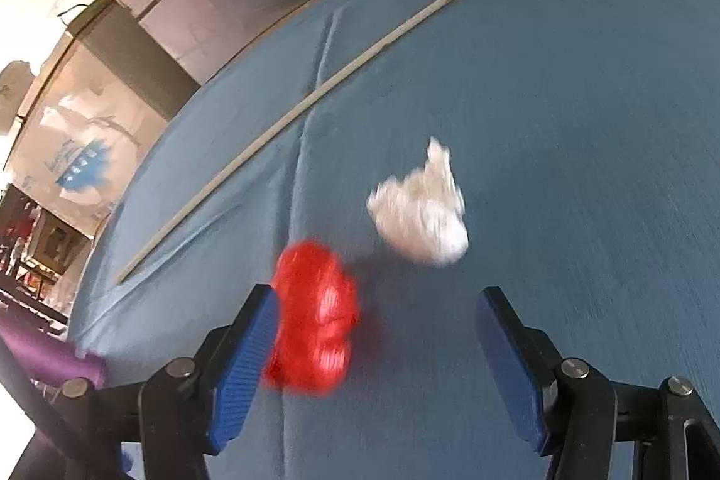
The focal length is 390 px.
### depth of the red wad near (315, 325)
17.9 cm

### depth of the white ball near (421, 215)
18.3 cm

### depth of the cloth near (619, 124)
19.0 cm

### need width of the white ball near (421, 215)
4.7 cm

